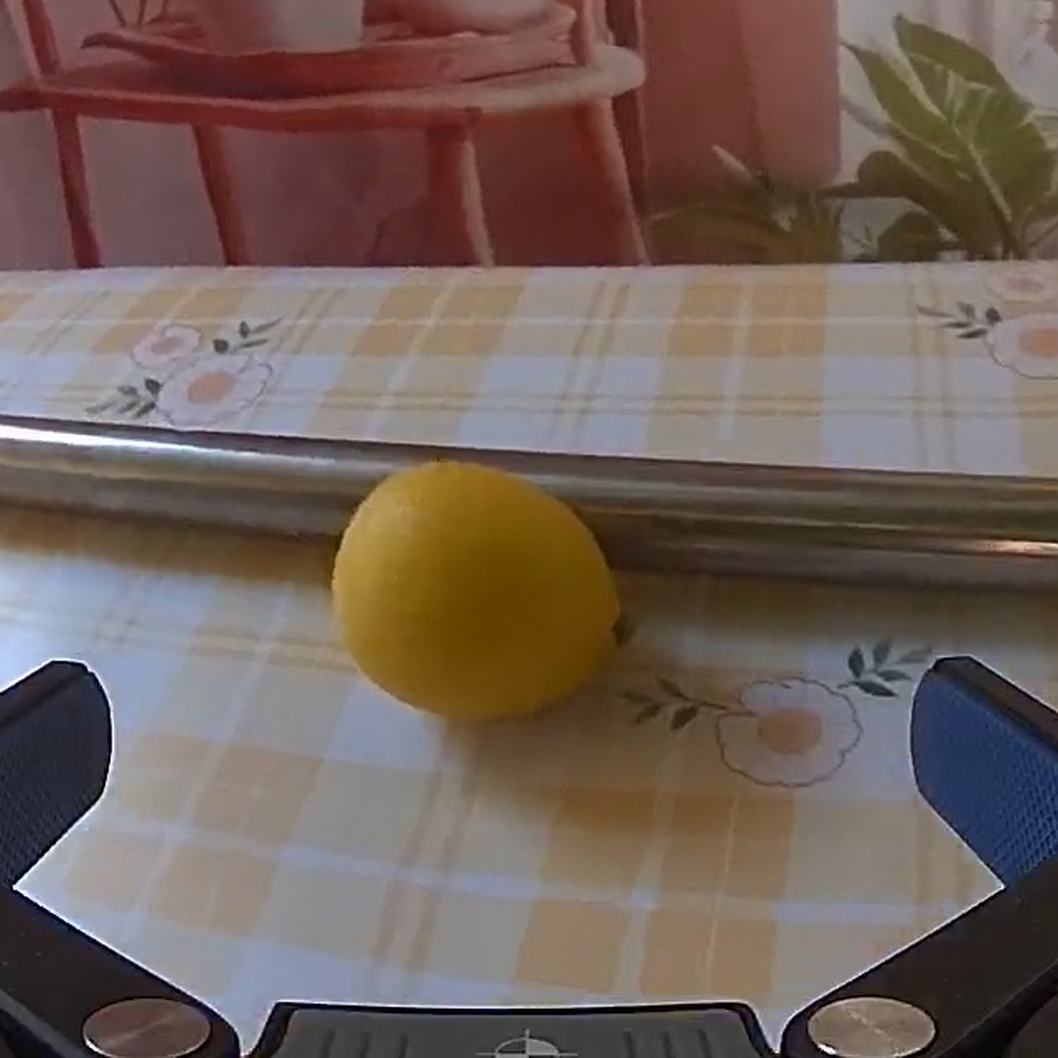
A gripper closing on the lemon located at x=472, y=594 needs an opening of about 60 mm.
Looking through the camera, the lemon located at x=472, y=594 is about 246 mm away.
